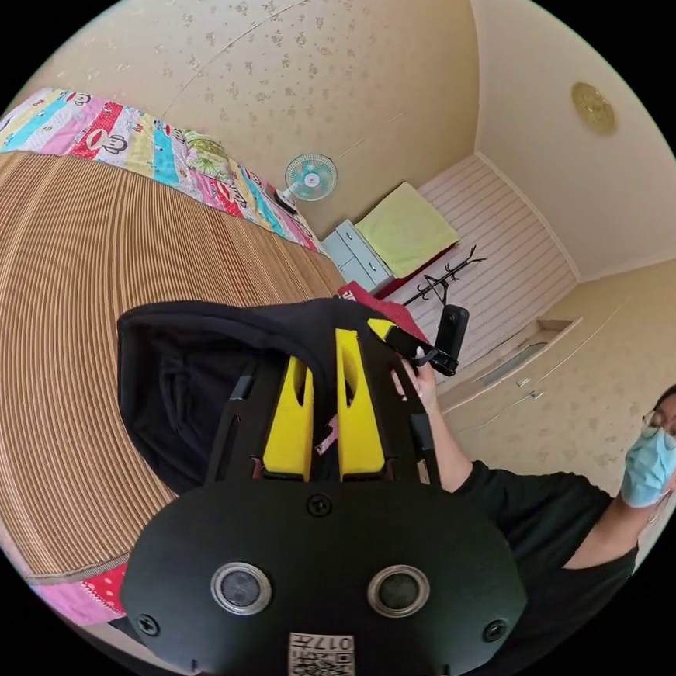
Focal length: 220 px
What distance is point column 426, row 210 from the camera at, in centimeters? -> 245.4
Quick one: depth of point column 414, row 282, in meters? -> 2.957
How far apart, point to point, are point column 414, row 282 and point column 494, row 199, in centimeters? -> 185.7
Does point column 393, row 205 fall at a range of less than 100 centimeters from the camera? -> No
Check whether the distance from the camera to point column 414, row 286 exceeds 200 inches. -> No
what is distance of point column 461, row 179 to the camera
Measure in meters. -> 2.497
